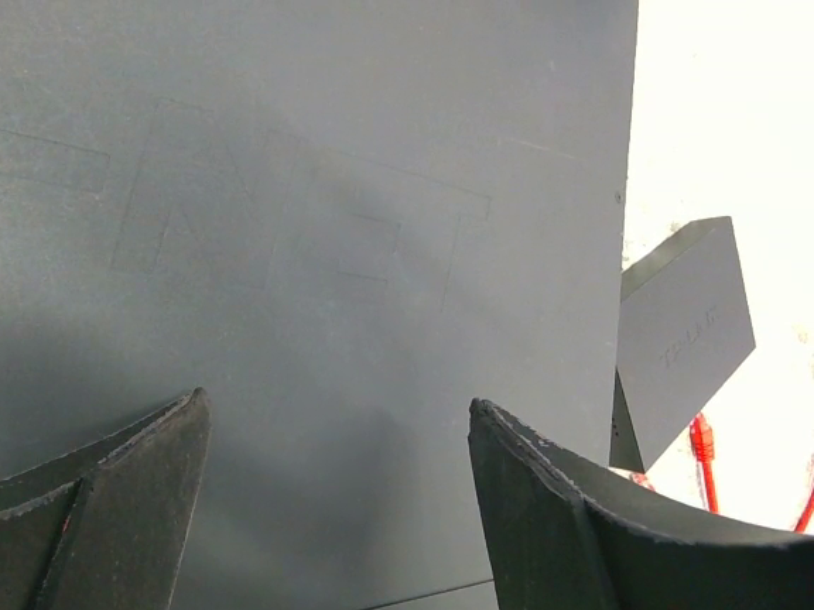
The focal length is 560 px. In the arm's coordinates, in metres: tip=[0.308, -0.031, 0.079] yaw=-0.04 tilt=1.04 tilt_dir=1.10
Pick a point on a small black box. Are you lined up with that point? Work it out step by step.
Small black box: at (687, 335)
Going straight down, the gripper lands at: (294, 401)
Gap right in the picture ~ 0.274 m
Gap up in the picture ~ 0.028 m
Picture right, in the arm's axes = (cos(yaw), sin(yaw)) = (cos(-0.04), sin(-0.04)) = (0.999, -0.040)
Picture up, in the arm's axes = (-sin(yaw), cos(yaw)) = (0.040, 0.999)
Move = gap right * picture right + gap up * picture up = 0.274 * (0.999, -0.040) + 0.028 * (0.040, 0.999) = (0.275, 0.017) m
New position = tip + move = (0.308, -0.031) + (0.275, 0.017) = (0.583, -0.014) m
Distance to move = sqrt(0.275**2 + 0.017**2) = 0.276 m
Lined up (within 0.02 m)? 0.276 >= 0.02, so no
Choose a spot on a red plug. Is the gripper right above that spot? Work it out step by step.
Red plug: at (703, 448)
Going straight down, the gripper lands at: (294, 401)
Gap right in the picture ~ 0.341 m
Gap up in the picture ~ -0.049 m
Picture right, in the arm's axes = (cos(yaw), sin(yaw)) = (cos(-0.04), sin(-0.04)) = (0.999, -0.040)
Picture up, in the arm's axes = (-sin(yaw), cos(yaw)) = (0.040, 0.999)
Move = gap right * picture right + gap up * picture up = 0.341 * (0.999, -0.040) + (-0.049) * (0.040, 0.999) = (0.339, -0.063) m
New position = tip + move = (0.308, -0.031) + (0.339, -0.063) = (0.647, -0.094) m
Distance to move = sqrt(0.339**2 + (-0.063)**2) = 0.345 m
Lined up (within 0.02 m)? 0.345 >= 0.02, so no
